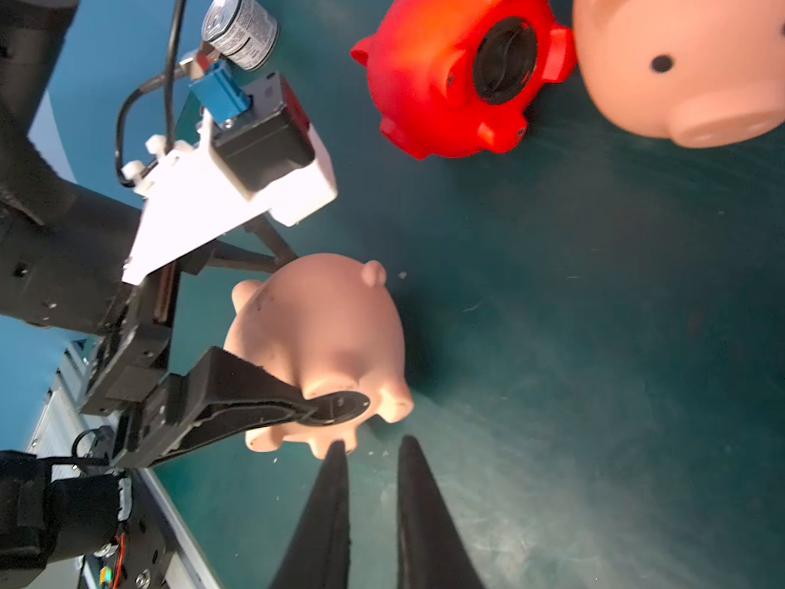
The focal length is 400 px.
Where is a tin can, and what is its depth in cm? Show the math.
Pixel: (241, 29)
Opposite edges: (212, 4), (273, 49)
Size in the image = sqrt((273 - 212)**2 + (49 - 4)**2) = 76 px
Real size ~ 10.0 cm
Depth = focal length * real size / size in the image = 400 * 10.0 / 76 = 52.6 cm
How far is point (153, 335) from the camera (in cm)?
17.1
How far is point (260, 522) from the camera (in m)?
0.31
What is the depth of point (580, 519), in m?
0.20
